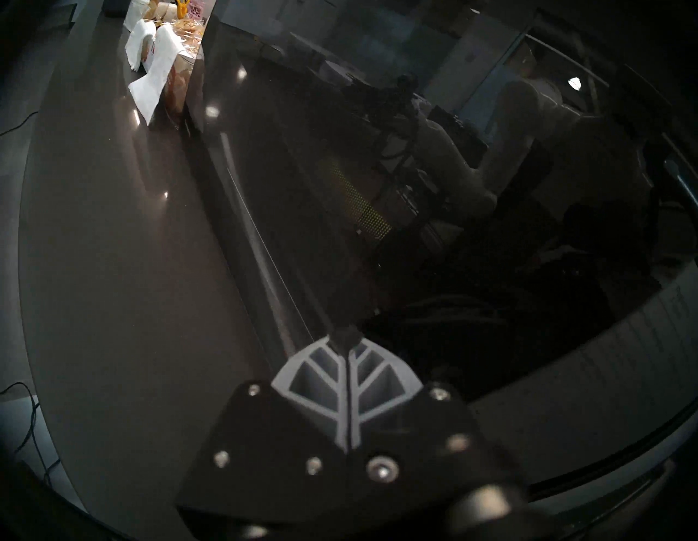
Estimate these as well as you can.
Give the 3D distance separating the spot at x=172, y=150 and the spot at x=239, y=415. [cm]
38.1 cm
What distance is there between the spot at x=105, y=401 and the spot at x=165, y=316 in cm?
7.7 cm
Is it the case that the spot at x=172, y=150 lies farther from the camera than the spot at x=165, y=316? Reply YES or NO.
YES
